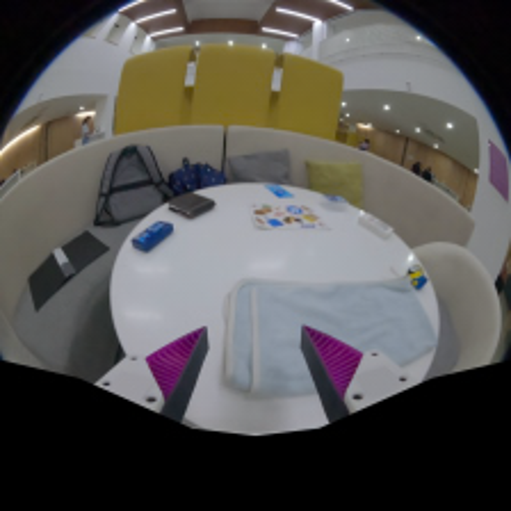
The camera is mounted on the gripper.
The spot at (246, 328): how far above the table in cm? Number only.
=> 0.0
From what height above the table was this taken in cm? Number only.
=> 24.8
